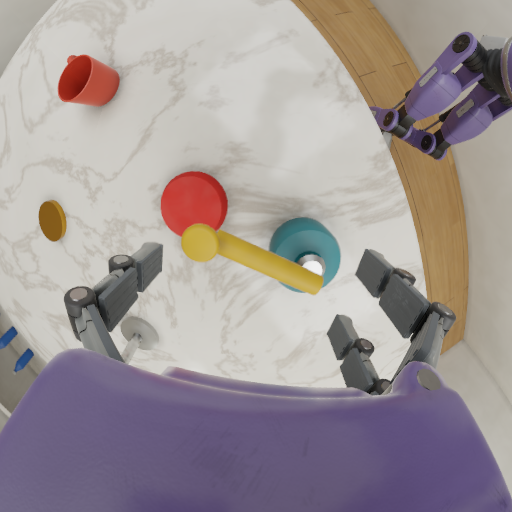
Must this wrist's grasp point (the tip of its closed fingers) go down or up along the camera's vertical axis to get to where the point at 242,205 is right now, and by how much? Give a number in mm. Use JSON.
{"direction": "up", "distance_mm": 85}

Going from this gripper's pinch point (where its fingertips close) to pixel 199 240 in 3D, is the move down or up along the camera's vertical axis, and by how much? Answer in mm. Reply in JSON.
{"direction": "up", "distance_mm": 28}

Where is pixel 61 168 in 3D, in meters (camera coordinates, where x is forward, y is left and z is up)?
(0.278, 0.353, 0.159)

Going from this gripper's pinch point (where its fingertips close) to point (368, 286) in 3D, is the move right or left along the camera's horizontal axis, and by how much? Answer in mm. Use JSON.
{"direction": "right", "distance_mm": 67}

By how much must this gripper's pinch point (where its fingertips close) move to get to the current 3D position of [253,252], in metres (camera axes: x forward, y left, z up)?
(0.069, 0.003, 0.018)

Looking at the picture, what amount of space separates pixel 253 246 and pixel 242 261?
1.8 centimetres

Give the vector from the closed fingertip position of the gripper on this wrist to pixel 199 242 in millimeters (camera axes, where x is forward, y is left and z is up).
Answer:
(47, 50, 26)

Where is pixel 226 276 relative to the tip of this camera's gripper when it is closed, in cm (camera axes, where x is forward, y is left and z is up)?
(21.1, 4.8, -1.8)

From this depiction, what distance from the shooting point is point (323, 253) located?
280 millimetres

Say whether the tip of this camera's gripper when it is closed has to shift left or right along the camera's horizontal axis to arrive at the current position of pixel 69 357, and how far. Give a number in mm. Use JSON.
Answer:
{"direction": "left", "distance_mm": 29}

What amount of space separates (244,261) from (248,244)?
0.02 m

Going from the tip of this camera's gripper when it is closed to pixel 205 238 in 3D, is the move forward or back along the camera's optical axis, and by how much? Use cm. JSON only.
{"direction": "forward", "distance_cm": 4.5}

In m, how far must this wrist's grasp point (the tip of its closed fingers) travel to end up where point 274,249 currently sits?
0.14

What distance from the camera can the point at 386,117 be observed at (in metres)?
0.63

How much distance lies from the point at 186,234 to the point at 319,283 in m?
0.14

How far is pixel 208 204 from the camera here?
287mm

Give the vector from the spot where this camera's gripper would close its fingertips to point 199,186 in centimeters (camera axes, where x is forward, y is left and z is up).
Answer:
(13.0, 7.4, 10.5)

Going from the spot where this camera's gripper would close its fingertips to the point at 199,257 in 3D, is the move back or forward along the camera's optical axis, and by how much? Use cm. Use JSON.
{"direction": "forward", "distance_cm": 5.2}

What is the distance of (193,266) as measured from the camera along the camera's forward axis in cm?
35.1

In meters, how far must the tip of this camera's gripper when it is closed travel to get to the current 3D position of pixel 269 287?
0.22
